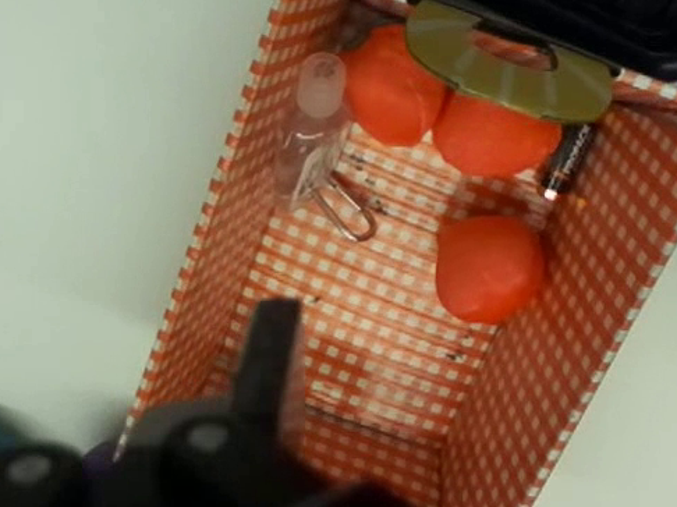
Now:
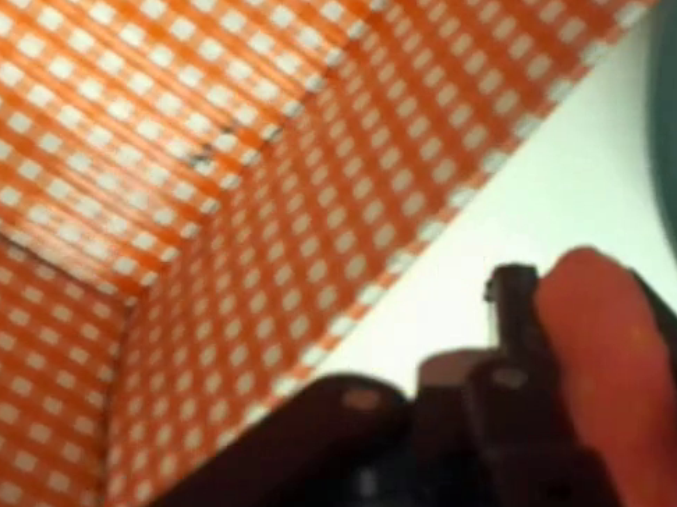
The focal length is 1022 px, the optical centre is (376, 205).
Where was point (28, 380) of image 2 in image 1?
out of view
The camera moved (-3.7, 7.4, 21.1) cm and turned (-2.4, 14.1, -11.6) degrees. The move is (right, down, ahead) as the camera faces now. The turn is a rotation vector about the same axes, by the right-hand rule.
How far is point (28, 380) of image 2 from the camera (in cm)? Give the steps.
In image 1: out of view, so can't triangulate
Depth ≈ 29.7 cm
